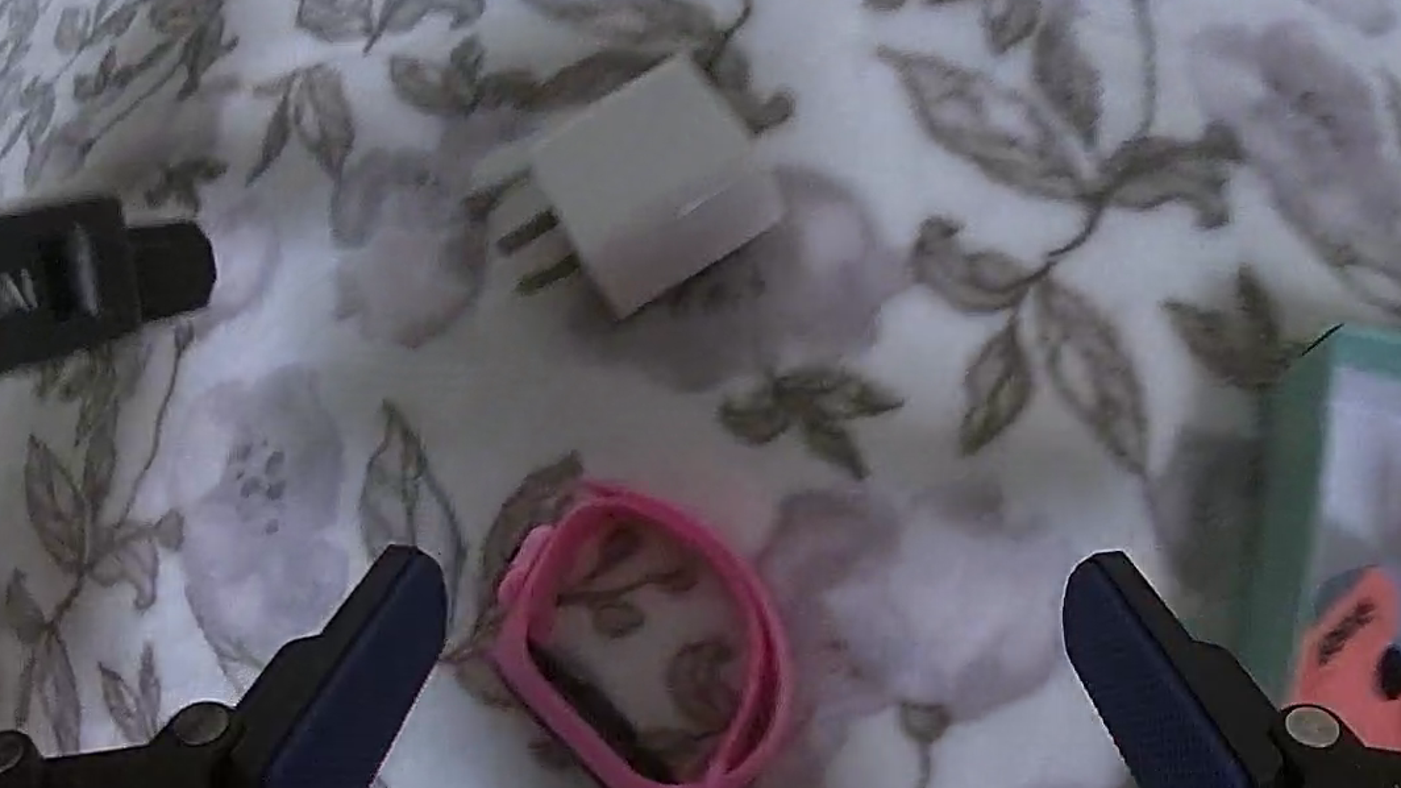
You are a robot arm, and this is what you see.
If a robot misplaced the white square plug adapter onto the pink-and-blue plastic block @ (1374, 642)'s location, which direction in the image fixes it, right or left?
left
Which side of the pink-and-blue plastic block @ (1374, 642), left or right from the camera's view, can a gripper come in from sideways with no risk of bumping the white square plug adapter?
right
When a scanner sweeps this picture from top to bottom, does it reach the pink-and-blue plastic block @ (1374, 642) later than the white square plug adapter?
yes
